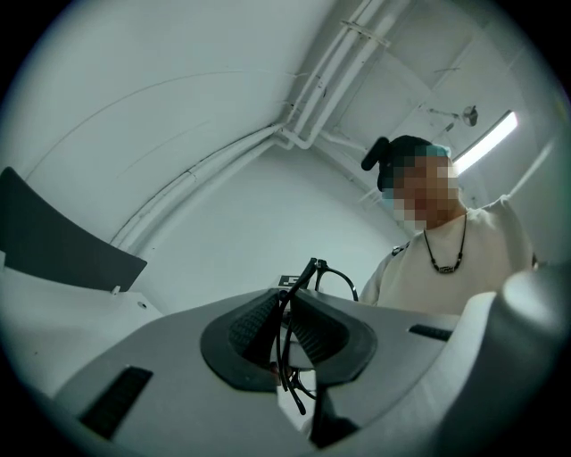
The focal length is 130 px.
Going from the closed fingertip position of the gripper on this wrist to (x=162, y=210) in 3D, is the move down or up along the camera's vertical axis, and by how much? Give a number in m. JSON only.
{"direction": "up", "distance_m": 0.129}

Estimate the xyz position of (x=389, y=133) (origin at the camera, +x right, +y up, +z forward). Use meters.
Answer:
(1.536, 1.356, 1.479)

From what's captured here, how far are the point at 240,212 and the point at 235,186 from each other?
0.903 ft

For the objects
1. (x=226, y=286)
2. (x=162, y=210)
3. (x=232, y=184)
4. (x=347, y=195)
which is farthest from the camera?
(x=347, y=195)

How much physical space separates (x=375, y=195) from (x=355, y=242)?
1.022m

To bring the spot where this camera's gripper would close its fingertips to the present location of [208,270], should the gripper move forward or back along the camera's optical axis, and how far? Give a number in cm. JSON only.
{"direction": "forward", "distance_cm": 70.3}

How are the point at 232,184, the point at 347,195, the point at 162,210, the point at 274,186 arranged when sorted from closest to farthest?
the point at 162,210, the point at 232,184, the point at 274,186, the point at 347,195

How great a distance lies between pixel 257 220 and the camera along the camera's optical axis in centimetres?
112.5

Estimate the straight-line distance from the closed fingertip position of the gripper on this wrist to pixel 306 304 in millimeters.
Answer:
27

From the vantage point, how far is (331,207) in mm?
1577

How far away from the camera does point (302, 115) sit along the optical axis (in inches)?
50.45

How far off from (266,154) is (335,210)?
1.087 metres

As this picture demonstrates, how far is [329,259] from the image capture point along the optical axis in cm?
124.9

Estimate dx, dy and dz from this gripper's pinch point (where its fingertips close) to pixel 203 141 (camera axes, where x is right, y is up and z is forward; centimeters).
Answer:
(-52.3, 56.9, 57.1)

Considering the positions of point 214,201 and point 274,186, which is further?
point 274,186

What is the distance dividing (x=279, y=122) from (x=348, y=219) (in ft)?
4.879

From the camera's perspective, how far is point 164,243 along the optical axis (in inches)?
28.96

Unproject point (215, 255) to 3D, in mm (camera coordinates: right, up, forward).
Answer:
(-503, -225, 871)

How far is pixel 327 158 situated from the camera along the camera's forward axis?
2019 mm

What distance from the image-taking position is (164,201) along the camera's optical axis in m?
0.569

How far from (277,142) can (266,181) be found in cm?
66.7

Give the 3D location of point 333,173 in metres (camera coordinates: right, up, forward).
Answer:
(0.720, 0.780, 1.937)

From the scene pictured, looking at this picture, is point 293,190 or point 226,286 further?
point 293,190

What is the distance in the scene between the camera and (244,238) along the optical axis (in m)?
1.011

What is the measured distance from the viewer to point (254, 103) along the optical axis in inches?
32.58

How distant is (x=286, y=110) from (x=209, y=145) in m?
1.170

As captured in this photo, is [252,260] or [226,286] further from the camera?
[252,260]
